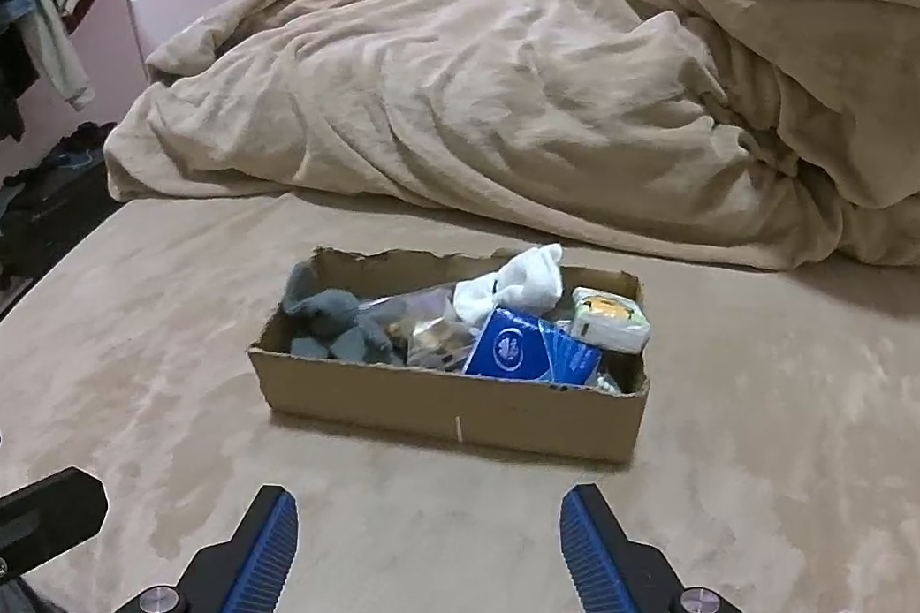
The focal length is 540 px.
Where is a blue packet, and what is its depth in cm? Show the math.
Pixel: (517, 344)
Opposite edges: (478, 340), (601, 354)
Apparent size = sqrt((601 - 478)**2 + (354 - 340)**2) = 124 px
True size ~ 7.6 cm
Depth = focal length * true size / apparent size = 540 * 7.6 / 124 = 33.1 cm
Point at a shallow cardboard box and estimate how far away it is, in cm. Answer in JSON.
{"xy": [409, 400], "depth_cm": 32.9}
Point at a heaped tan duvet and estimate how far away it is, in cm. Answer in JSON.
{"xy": [753, 105], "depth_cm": 42.7}
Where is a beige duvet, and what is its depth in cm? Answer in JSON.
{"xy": [890, 389], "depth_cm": 34.1}
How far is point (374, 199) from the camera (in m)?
0.616
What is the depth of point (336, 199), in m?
0.625
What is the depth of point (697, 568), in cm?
27.3
